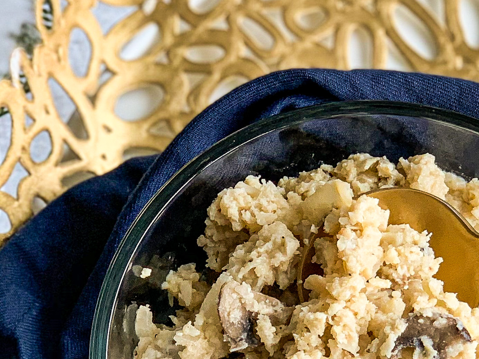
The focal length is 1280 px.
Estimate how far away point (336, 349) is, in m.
0.422
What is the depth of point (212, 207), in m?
0.463
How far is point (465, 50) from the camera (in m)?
0.556
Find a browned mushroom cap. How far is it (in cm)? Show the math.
Pixel: (431, 335)
Edge pixels: (396, 339), (469, 333)
Size in the image = √((469 - 396)² + (339 - 333)²) = 73 px
True size ≈ 2.4 cm
Distance from the camera = focal length × true size / size in the image = 1280 × 2.4 / 73 = 42.1 cm
